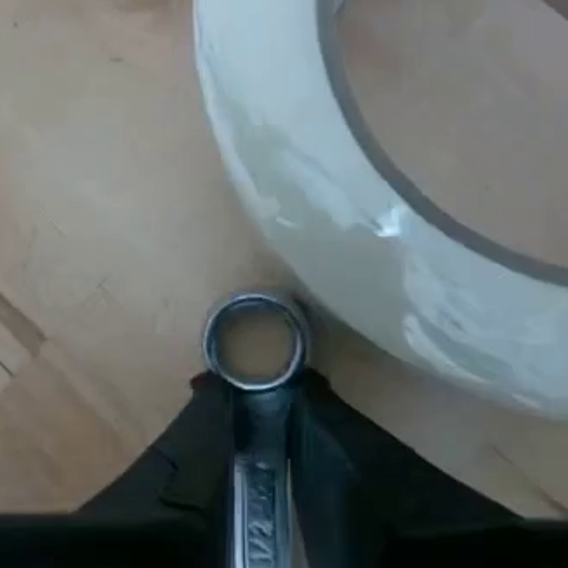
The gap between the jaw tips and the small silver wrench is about 2.6 cm.
